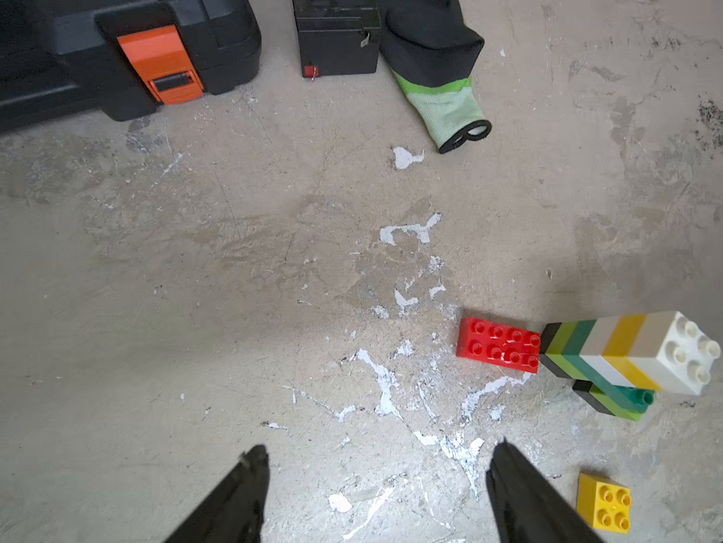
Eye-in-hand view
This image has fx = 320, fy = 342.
(1) Using depth, how far is the red lego brick at (x=494, y=343) from the yellow brick at (x=606, y=499), in cm? Roughly is fine. Write numbers in words.
Solution: fourteen centimetres
(2) Figure out the length of the red lego brick at (x=494, y=343). Answer in cm. Roughly is fine. Write numbers in words.
Solution: seven centimetres
(3) To grasp the red lego brick at (x=494, y=343), what opening width is needed, in cm? Roughly is fine. Write numbers in words.
Solution: three centimetres
(4) Work out how far the red lego brick at (x=494, y=343) is from the camera's viewpoint. Answer in cm. Roughly is fine. Write numbers in words.
Solution: twenty-six centimetres
